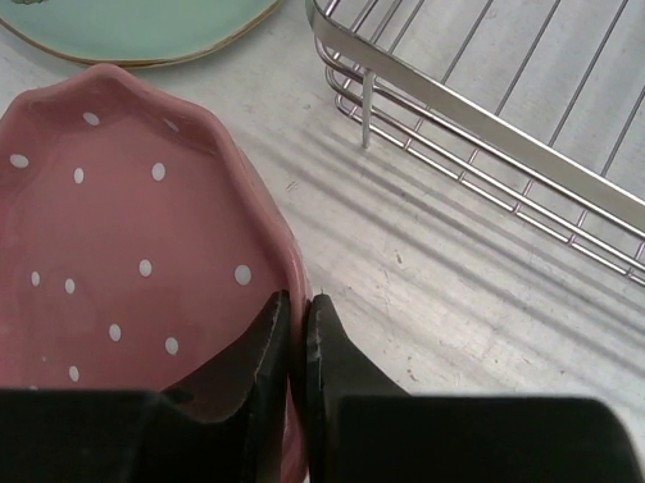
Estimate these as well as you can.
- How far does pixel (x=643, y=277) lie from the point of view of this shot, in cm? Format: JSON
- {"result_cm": 25.5}
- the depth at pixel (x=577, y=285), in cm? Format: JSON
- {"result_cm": 25.3}
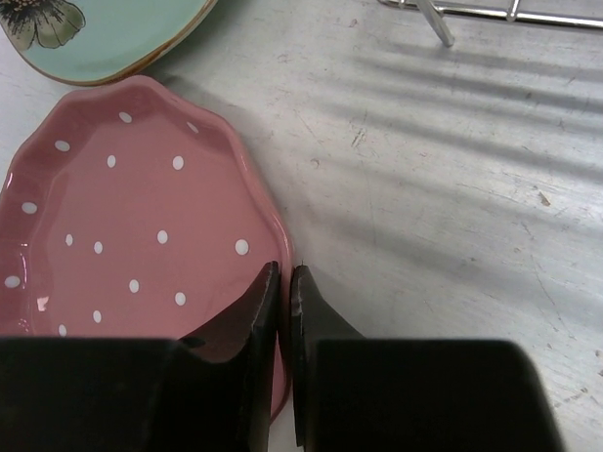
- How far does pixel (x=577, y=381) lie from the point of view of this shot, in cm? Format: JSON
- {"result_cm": 11.5}
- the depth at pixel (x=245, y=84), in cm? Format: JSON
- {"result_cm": 17.0}
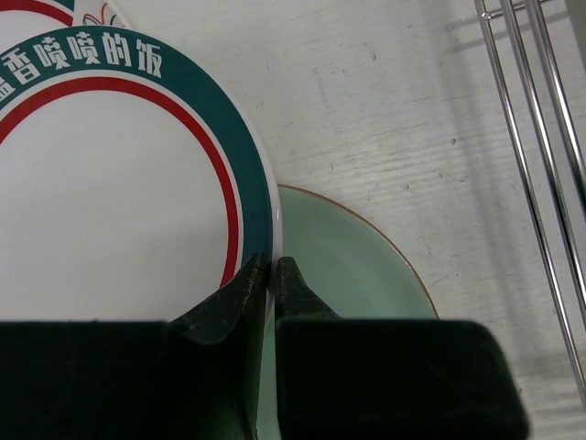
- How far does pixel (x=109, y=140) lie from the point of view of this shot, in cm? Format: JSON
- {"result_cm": 17.5}
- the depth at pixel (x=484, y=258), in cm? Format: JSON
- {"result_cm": 19.1}
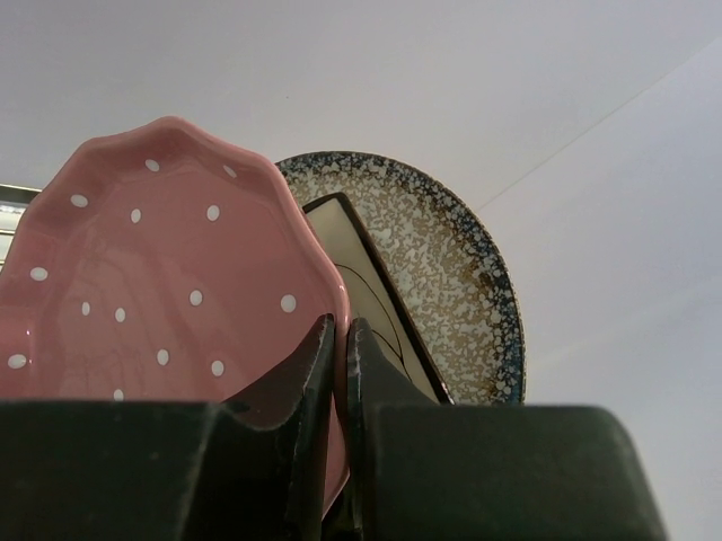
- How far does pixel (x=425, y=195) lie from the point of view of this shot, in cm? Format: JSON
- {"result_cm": 27.9}
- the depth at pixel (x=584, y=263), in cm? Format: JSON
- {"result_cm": 59.6}
